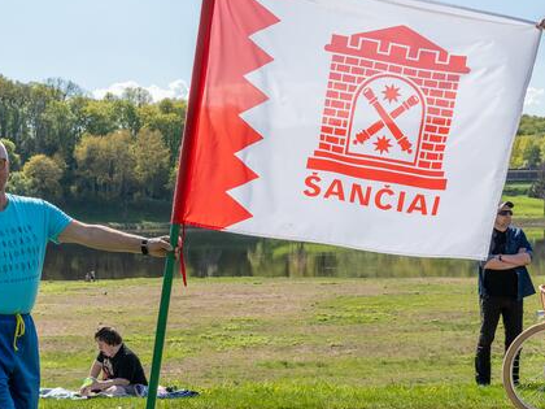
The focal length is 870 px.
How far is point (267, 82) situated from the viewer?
14.6 feet

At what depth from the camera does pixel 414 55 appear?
442cm

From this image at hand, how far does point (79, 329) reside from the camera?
1665cm

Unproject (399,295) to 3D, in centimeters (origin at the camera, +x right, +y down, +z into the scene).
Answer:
(332, 238, 2277)

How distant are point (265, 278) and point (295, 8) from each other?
2730 centimetres

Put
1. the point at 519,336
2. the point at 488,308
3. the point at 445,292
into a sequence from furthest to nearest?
the point at 445,292
the point at 488,308
the point at 519,336

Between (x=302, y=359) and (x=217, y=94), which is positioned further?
(x=302, y=359)

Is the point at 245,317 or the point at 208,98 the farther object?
the point at 245,317

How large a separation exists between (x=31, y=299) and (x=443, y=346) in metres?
10.4

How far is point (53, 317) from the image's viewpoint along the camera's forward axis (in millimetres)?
18767

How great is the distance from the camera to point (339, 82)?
4431 millimetres

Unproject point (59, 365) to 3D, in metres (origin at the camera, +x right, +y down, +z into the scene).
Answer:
(-3.06, 2.30, 12.30)

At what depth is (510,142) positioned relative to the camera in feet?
14.5

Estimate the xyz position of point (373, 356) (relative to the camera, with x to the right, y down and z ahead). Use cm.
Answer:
(151, 228, 1300)

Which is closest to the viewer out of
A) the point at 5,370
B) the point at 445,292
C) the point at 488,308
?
the point at 5,370

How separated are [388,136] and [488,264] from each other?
14.9 ft

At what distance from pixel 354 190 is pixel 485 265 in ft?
15.1

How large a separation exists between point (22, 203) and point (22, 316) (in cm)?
57

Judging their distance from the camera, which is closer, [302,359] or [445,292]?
[302,359]

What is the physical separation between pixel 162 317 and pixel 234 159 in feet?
2.98

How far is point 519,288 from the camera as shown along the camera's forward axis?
8658mm

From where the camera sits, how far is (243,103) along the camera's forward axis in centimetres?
443

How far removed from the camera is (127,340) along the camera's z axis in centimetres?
1463
